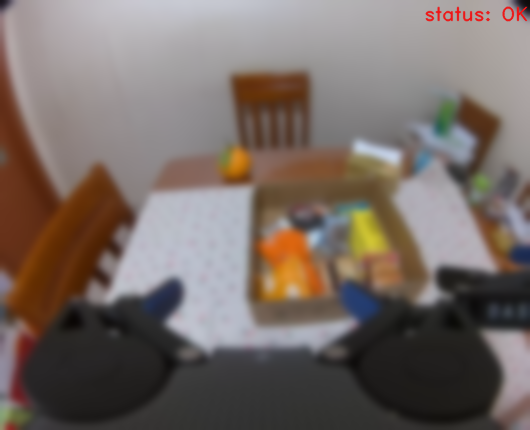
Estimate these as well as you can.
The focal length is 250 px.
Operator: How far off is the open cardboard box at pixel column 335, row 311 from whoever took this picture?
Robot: It's 30.3 centimeters away.
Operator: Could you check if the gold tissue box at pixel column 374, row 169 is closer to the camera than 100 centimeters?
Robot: Yep.
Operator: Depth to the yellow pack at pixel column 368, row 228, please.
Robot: 40.6 centimeters.
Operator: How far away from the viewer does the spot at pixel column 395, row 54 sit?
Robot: Around 94.8 centimeters.
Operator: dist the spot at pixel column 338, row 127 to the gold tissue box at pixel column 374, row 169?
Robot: Around 89.6 centimeters.
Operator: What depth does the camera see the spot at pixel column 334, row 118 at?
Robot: 124.8 centimeters from the camera.
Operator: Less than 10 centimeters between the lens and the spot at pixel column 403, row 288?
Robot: Nope.
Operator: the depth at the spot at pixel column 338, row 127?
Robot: Roughly 128.1 centimeters from the viewpoint.
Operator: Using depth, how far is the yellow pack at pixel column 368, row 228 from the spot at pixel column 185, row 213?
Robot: Estimated: 37.4 centimeters.
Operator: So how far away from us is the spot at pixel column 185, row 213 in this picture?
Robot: Around 52.2 centimeters.
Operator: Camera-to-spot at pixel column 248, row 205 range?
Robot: The depth is 52.6 centimeters.
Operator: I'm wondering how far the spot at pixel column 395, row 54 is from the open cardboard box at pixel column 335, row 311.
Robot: Around 134.7 centimeters.
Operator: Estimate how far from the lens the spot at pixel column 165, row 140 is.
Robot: Roughly 131.1 centimeters from the viewpoint.
